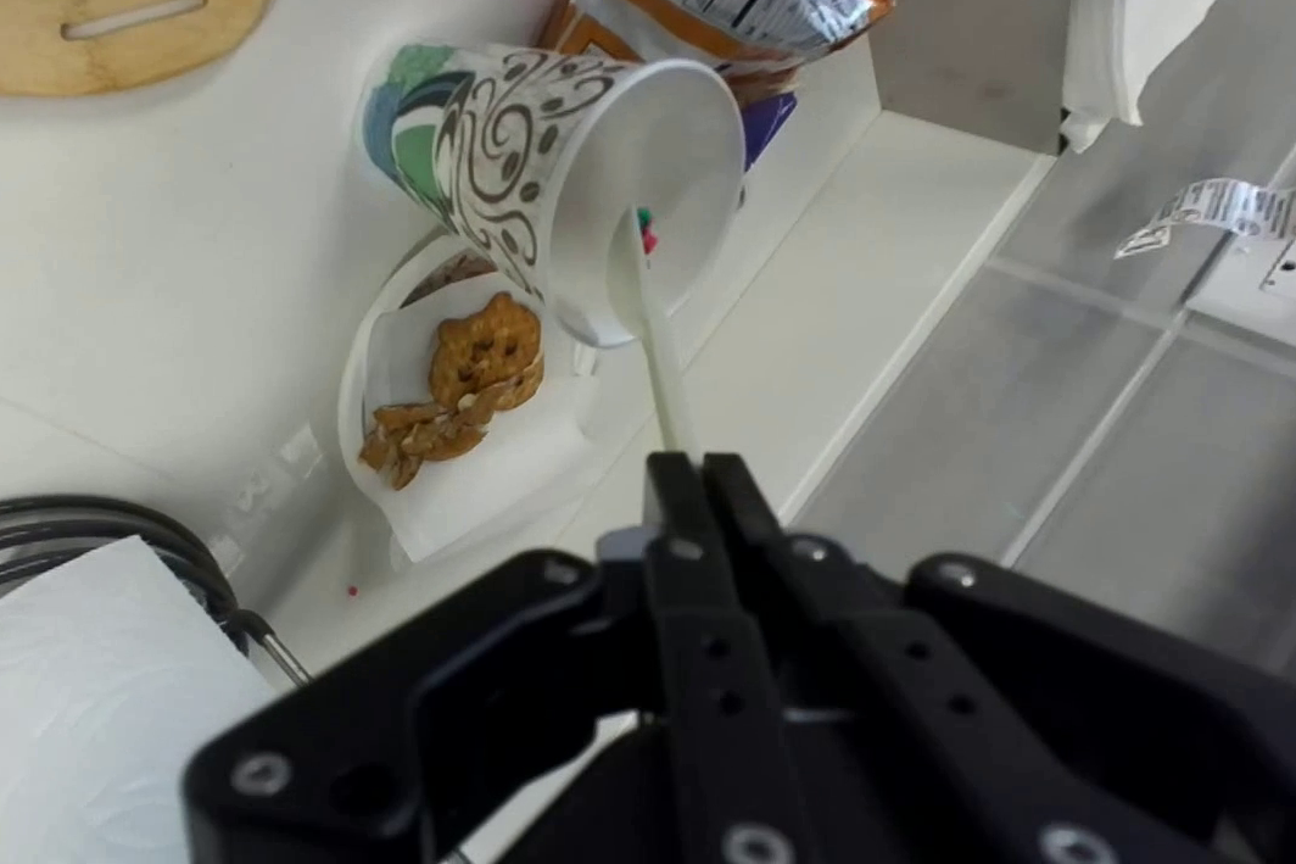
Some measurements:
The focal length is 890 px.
To grasp the patterned paper cup, the gripper must open about 69 millimeters.
Judging from the image, the patterned paper cup is about 106 millimeters long.
The paper towel roll at <51, 719> sits 240 millimeters from the camera.
